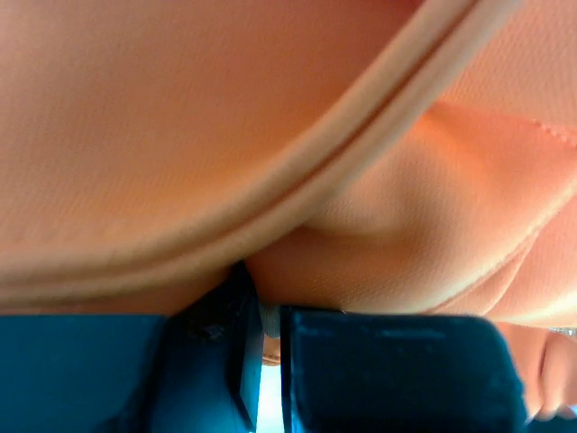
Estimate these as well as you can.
The photo places pixel (284, 260) at a depth of 0.08 m.
From where the picture was taken, pixel (464, 120) is about 0.08 m away.
From where the picture was taken, pixel (40, 420) is about 0.03 m away.
Seen from the camera, pixel (531, 76) lies at a depth of 0.07 m.
Pixel (489, 124) sits 0.08 m from the camera.
Pixel (317, 270) lies at a distance from pixel (40, 420) of about 0.06 m.
From the viewpoint of this photo, pixel (317, 270) is 0.08 m away.
